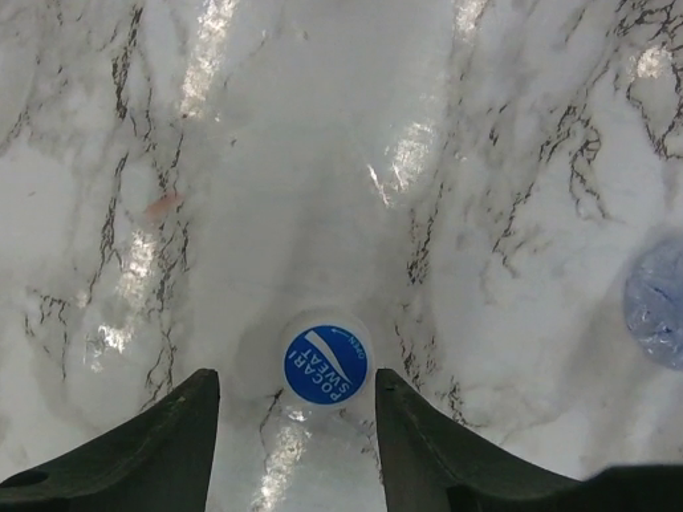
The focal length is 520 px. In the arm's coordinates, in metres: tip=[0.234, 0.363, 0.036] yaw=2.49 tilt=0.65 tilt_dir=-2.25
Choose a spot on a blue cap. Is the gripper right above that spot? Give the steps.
Blue cap: pixel (326, 360)
Going straight down, the gripper lands at: (295, 375)
Offset right in the image ≈ 0.009 m
Offset up in the image ≈ 0.004 m
Image right, in the arm's axes = (cos(yaw), sin(yaw)) = (cos(2.49), sin(2.49)) = (-0.795, 0.606)
Image up, in the arm's axes = (-sin(yaw), cos(yaw)) = (-0.606, -0.795)
Move = offset right × image right + offset up × image up = 0.009 × (-0.795, 0.606) + 0.004 × (-0.606, -0.795) = (-0.010, 0.002) m
Goal = tip + move = (0.234, 0.363) + (-0.010, 0.002) = (0.224, 0.365) m
Length of the move = √((-0.010)² + 0.002²) = 0.010 m
Lined up (within 0.02 m)? 0.010 < 0.02, so yes
